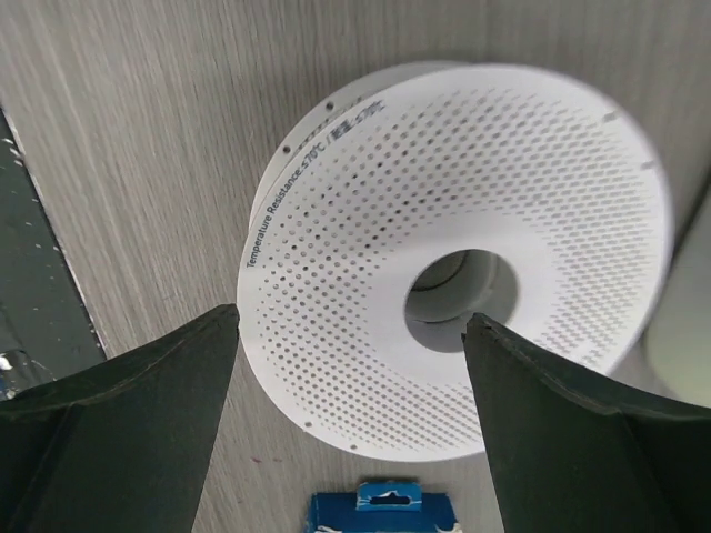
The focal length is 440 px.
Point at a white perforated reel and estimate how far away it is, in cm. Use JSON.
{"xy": [494, 189], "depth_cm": 17.3}
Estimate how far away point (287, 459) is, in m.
0.32
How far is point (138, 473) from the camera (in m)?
0.08
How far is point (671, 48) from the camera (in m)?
0.23
